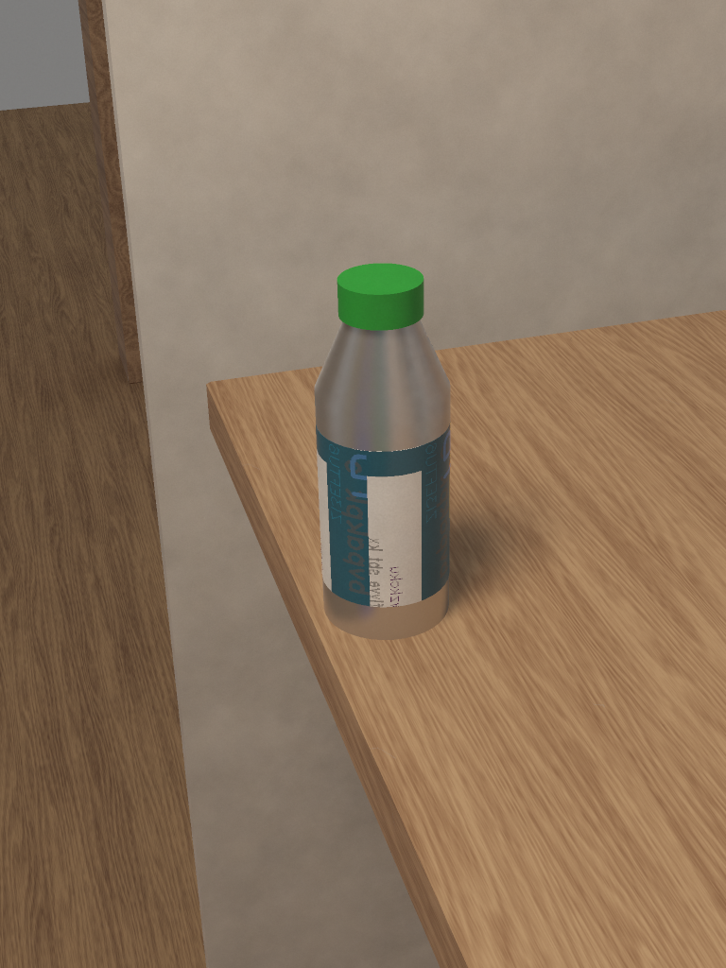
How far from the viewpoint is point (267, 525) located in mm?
623

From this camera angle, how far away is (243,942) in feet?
4.015

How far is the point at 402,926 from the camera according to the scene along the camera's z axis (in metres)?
1.269

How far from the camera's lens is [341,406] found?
19.60 inches

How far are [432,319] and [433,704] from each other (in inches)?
20.65

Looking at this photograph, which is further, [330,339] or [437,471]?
[330,339]

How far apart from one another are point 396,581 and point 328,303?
0.467 m

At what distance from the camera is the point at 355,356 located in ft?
1.621

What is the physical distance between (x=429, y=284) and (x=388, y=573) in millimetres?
486

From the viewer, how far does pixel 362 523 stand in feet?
1.693

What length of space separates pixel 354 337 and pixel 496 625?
12.9cm

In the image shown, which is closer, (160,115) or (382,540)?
(382,540)

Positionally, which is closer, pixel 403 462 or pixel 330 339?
pixel 403 462

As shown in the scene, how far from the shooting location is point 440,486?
0.519 meters

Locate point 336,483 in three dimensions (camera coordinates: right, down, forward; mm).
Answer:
(-10, 0, 515)

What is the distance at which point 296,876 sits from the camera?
3.953ft

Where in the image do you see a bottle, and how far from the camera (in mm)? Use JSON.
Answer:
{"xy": [383, 460], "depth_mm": 502}

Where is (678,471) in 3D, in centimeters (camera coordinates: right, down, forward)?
(14.3, -0.6, 64.8)
